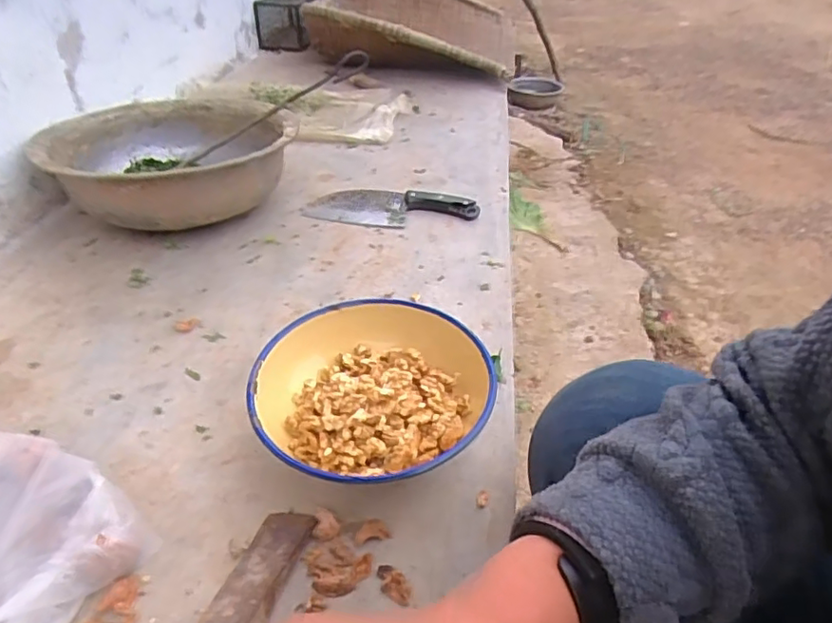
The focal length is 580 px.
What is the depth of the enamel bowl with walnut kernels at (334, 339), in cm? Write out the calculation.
Opposite edges: (245, 390), (497, 390)
Physical size ≈ 21.5 cm
Apparent size = 497 - 245 = 252 px
Distance = focal length * physical size / apparent size = 580 * 21.5 / 252 = 49.5 cm
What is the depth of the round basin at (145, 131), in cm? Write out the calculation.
Opposite edges: (24, 153), (284, 153)
Physical size ≈ 36.7 cm
Apparent size = 284 - 24 = 260 px
Distance = focal length * physical size / apparent size = 580 * 36.7 / 260 = 81.9 cm
